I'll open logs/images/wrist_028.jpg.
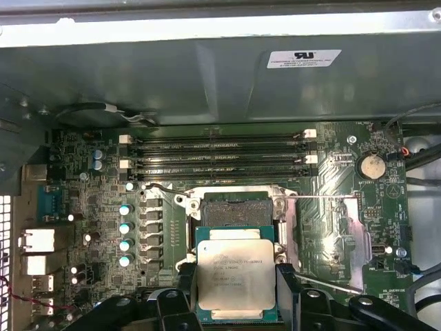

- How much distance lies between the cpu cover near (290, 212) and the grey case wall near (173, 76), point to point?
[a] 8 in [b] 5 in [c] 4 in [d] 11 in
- b
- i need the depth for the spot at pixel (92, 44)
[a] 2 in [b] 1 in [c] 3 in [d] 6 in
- c
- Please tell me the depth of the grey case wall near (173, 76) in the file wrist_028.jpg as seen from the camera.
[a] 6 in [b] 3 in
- a
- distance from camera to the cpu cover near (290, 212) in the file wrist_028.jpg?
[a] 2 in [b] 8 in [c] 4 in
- b
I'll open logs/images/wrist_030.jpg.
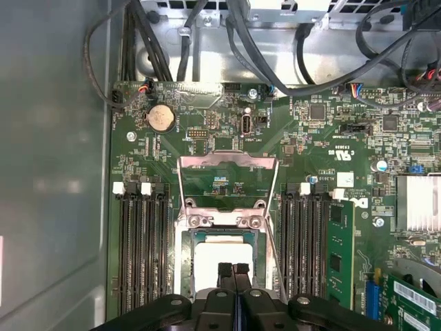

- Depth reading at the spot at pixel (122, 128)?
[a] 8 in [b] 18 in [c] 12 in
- a
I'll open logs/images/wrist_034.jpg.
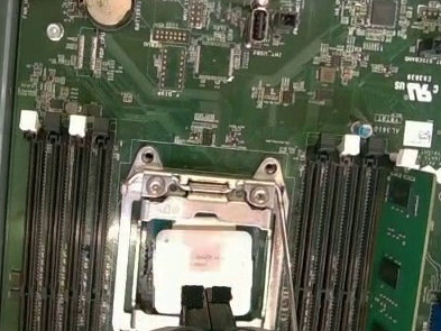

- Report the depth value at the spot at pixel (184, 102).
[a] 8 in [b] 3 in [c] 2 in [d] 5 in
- a
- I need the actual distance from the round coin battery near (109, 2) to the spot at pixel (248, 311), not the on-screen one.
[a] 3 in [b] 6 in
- b
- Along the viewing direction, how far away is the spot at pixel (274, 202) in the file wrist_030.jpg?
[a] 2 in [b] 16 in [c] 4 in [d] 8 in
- d
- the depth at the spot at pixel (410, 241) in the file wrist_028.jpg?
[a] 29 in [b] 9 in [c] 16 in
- b
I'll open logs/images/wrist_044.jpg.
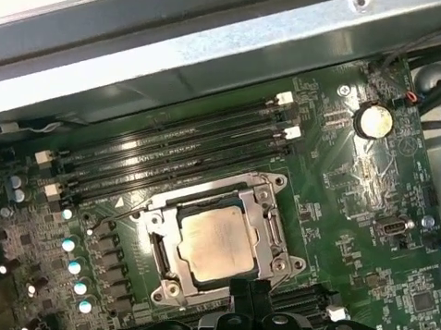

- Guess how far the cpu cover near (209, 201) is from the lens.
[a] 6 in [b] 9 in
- b
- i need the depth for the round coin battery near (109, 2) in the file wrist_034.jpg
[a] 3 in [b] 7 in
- b
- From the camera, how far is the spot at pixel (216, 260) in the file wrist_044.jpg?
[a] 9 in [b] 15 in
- a
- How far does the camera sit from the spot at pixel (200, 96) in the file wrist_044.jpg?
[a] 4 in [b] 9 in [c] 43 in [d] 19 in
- b
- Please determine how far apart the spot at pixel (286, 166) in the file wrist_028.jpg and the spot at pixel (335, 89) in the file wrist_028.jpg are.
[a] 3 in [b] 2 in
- a
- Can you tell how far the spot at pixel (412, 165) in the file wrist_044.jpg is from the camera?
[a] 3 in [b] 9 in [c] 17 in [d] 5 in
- b
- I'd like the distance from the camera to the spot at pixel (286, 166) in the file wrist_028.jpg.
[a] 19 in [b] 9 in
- b
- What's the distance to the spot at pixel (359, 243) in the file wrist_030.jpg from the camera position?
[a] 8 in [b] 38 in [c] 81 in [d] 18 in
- a
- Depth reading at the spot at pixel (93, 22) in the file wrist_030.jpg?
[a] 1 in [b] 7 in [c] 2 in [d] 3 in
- b
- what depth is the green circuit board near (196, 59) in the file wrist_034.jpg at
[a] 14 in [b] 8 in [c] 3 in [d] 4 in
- b
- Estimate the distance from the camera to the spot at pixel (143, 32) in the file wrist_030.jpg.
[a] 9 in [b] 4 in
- a
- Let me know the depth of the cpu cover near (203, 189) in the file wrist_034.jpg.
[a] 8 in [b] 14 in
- a
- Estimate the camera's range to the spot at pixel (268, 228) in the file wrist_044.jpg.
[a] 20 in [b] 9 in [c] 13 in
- b
